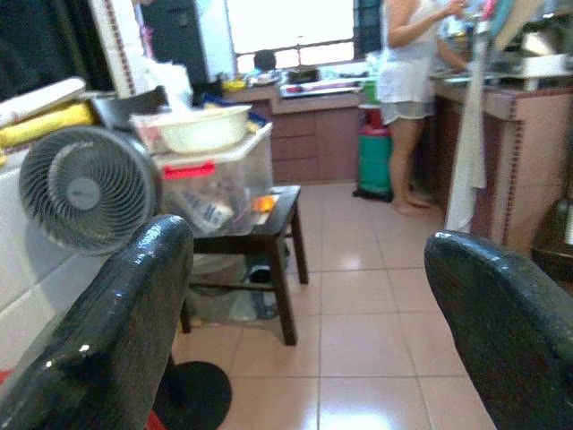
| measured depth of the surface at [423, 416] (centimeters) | 89 |
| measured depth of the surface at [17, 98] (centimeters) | 75 |
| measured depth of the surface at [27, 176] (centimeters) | 64 |
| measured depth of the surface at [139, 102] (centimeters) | 107 |
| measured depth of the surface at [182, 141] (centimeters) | 89 |
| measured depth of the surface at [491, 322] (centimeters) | 7 |
